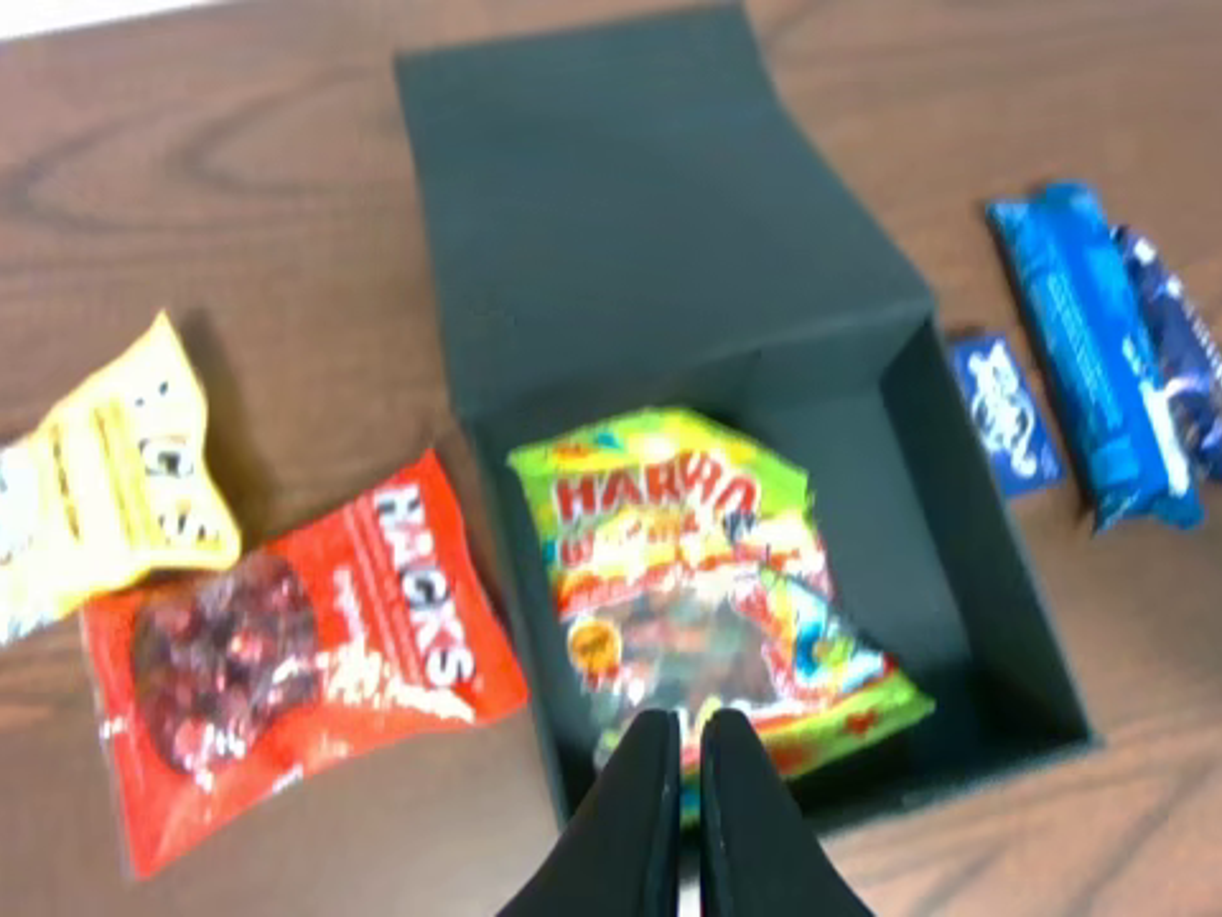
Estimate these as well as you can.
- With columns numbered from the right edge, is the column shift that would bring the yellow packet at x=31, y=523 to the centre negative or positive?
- negative
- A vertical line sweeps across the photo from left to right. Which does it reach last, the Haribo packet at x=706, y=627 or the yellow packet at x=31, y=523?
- the Haribo packet
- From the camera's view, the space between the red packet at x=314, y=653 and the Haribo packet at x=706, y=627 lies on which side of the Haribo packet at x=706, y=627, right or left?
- left
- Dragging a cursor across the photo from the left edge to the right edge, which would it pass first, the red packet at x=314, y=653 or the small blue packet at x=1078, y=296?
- the red packet
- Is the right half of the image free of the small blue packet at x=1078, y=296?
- no
